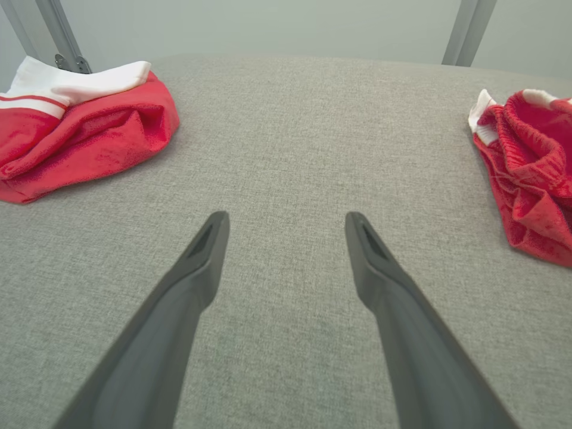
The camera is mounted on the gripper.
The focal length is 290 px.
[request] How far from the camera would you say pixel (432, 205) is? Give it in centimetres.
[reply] about 18.4 centimetres
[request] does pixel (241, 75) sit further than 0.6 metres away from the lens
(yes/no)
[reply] no
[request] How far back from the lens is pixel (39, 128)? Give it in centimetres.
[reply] about 19.9 centimetres
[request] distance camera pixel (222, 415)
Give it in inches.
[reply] about 4.8 inches
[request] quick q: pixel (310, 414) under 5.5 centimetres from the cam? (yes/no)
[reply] no
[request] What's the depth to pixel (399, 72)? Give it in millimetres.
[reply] about 319 millimetres
